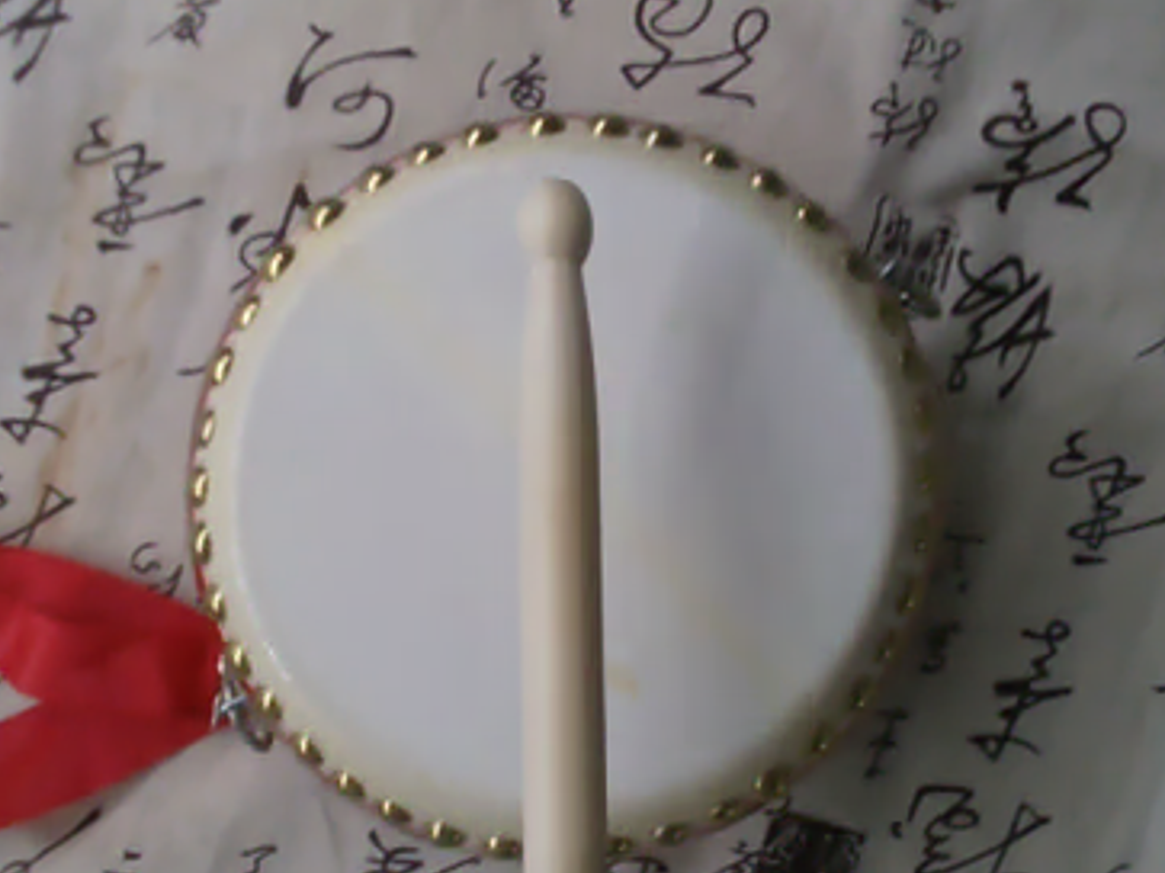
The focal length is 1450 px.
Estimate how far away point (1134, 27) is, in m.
0.410
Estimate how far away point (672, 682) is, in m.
0.310
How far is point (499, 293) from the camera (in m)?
0.309
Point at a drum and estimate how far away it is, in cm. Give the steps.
Pixel: (762, 386)
Edge pixels: (190, 486), (929, 486)
Apparent size = 929 − 190 = 739 px
Real size ≈ 16.0 cm
Depth = focal length × real size ÷ apparent size = 1450 × 16.0 ÷ 739 = 31.4 cm
